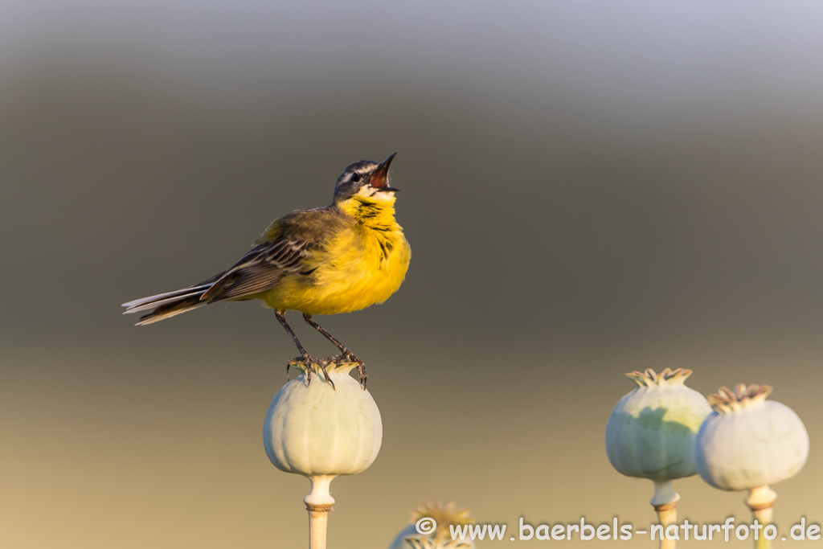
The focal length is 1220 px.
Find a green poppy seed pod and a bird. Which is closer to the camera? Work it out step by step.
Green poppy seed pod: at (323, 428), depth ≈ 39.4 cm
Bird: at (313, 264), depth ≈ 55.7 cm
Depths: 39.4 < 55.7
Closer to the camera: green poppy seed pod
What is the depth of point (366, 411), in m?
0.404
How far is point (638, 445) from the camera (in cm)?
37.7
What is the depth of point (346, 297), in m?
0.557
